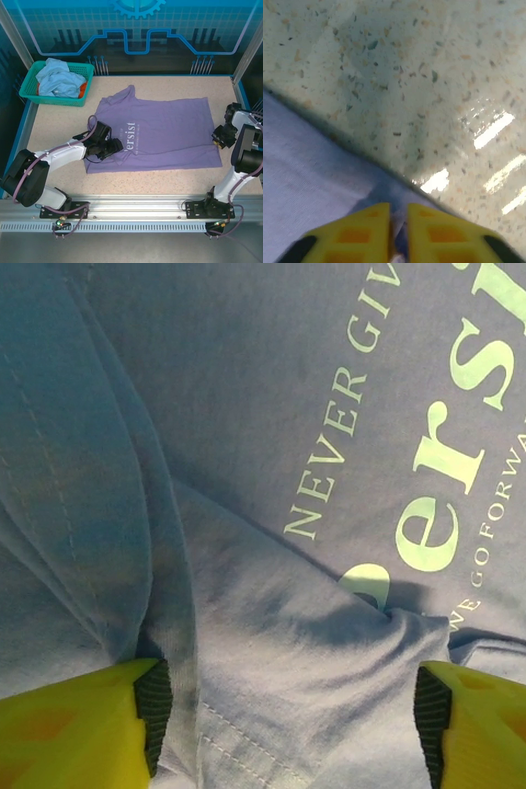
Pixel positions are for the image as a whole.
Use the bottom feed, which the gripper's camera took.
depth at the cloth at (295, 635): 4.7 in
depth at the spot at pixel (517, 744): 2.2 in
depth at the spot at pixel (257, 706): 4.9 in
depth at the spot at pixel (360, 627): 5.2 in
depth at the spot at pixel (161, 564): 3.9 in
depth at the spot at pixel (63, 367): 3.3 in
